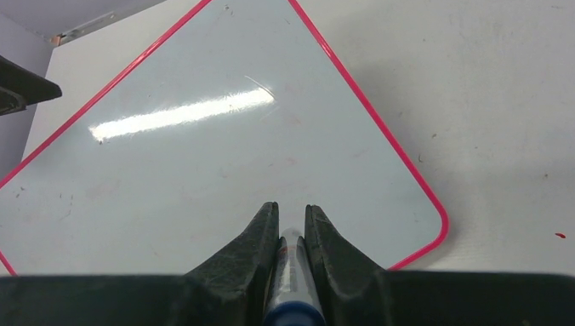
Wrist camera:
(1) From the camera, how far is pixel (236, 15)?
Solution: Looks like 0.326m.
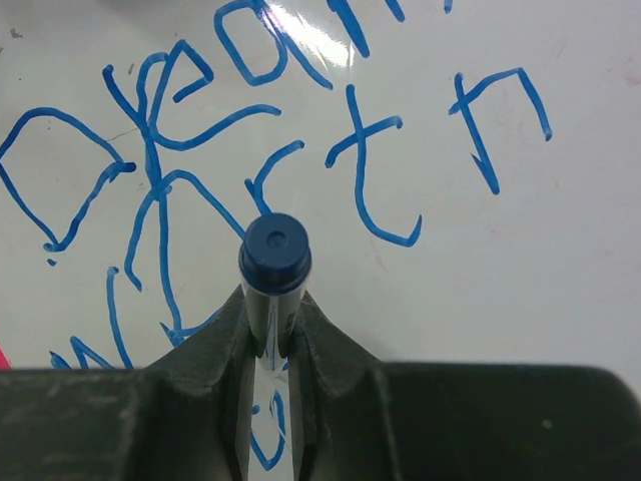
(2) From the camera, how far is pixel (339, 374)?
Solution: Looks like 0.075m.
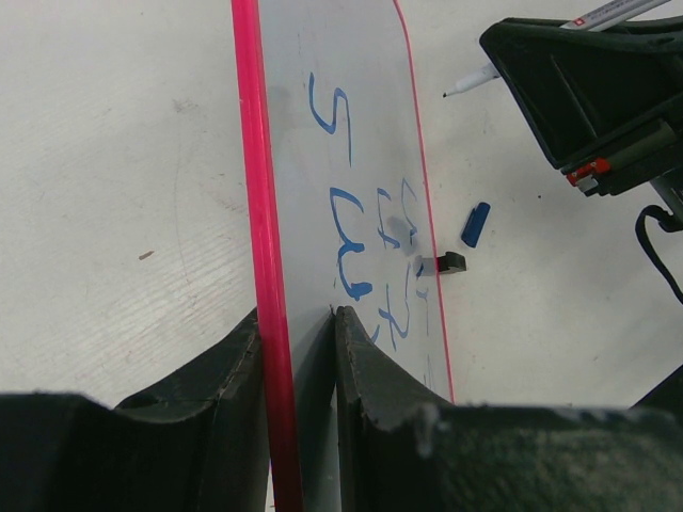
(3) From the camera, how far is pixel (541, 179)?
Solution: Looks like 0.447m.
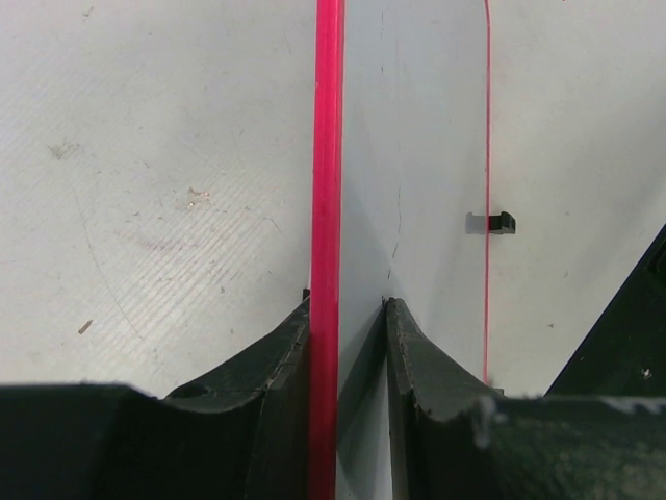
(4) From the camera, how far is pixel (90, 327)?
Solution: Looks like 0.344m.
